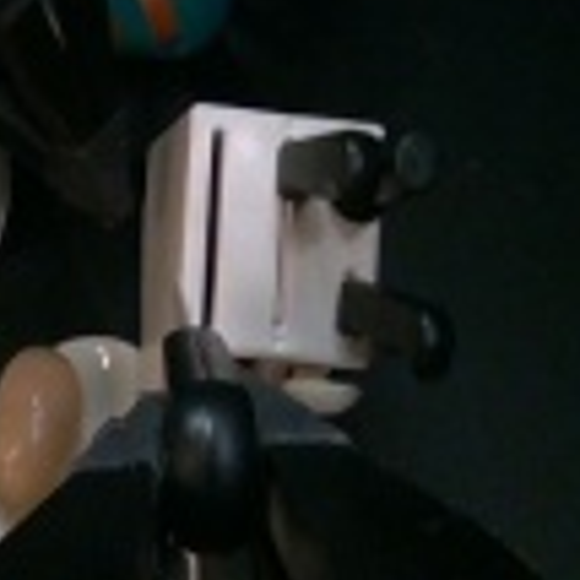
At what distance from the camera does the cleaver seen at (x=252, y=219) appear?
27.7 cm
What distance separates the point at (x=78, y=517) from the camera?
9.6 cm
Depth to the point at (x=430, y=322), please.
24.6 cm
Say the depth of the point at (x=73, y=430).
35.4 cm
